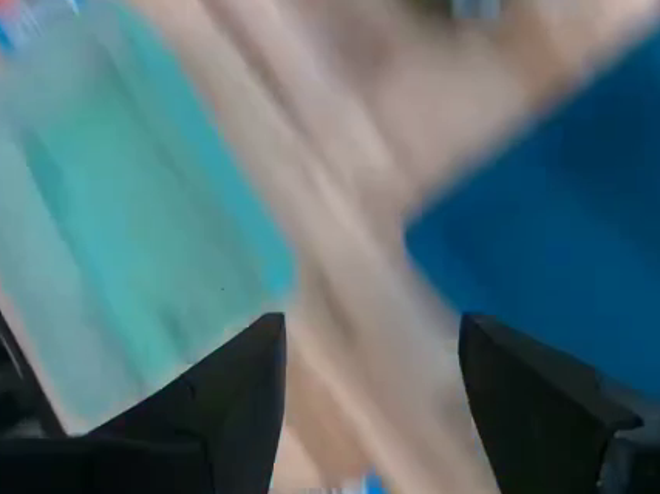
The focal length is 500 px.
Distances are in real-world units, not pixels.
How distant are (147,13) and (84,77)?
7.6cm

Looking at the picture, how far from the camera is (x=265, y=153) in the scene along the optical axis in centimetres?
36.0

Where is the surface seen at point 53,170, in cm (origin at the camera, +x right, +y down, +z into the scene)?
(-23.2, -6.4, 41.8)

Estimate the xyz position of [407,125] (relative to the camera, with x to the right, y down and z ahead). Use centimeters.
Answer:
(5.1, -8.0, 32.9)

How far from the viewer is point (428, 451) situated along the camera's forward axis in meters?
0.33

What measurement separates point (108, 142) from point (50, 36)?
10.7 centimetres

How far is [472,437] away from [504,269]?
112 mm

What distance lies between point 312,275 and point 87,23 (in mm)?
275

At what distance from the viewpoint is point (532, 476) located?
0.08m

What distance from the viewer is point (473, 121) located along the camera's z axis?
1.037 ft

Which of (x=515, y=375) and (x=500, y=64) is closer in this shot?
(x=515, y=375)

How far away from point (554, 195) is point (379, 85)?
132 millimetres

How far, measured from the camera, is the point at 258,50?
35.8 centimetres

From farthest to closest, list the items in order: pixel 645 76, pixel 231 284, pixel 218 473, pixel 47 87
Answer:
1. pixel 47 87
2. pixel 231 284
3. pixel 645 76
4. pixel 218 473

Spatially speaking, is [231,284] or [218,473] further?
[231,284]

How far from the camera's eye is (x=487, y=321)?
9.8 centimetres

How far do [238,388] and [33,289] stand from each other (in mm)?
437

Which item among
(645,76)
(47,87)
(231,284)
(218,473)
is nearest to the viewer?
(218,473)

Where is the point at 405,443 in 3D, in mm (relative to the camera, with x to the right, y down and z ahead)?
(51, 133, 338)

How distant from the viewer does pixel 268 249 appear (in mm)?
363

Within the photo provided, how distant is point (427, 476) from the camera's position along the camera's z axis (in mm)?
334

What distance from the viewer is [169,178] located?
385 mm

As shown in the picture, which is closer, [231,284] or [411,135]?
[411,135]
